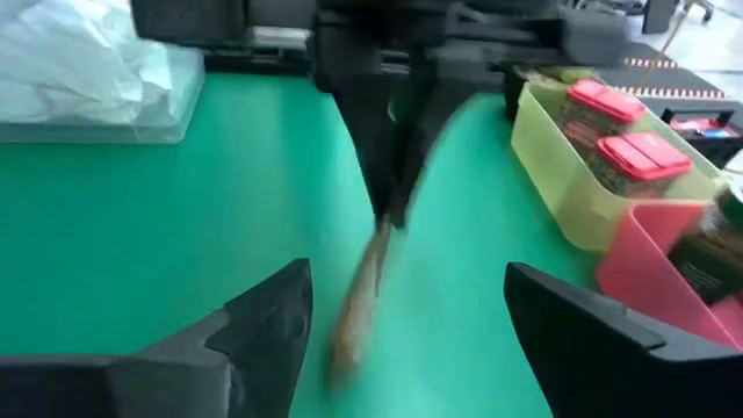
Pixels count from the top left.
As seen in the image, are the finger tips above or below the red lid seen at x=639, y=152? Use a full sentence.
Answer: The finger tips appear below the red lid seen at x=639, y=152 in the image.
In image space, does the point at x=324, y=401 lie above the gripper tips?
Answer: No.
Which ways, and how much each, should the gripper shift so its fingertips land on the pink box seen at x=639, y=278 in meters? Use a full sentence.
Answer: The gripper-frame move from the fingertips to the pink box seen at x=639, y=278 is 0.171 m to the right, 0.078 m down and 0.130 m forward.
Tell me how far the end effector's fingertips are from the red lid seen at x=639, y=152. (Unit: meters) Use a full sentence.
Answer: The gap between the jaw tips and the red lid seen at x=639, y=152 is about 0.273 m.
